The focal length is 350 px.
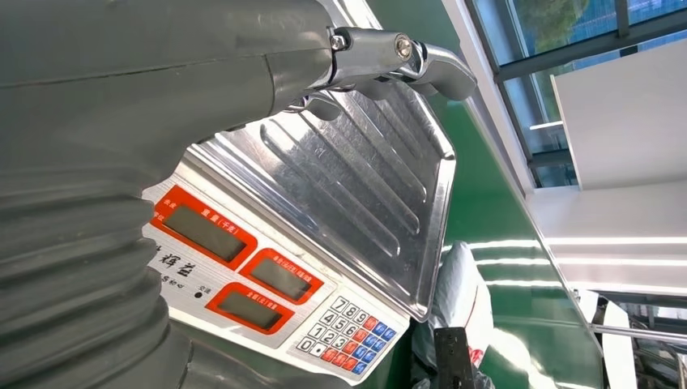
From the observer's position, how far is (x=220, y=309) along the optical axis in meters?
0.216

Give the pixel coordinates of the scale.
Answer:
(268, 276)
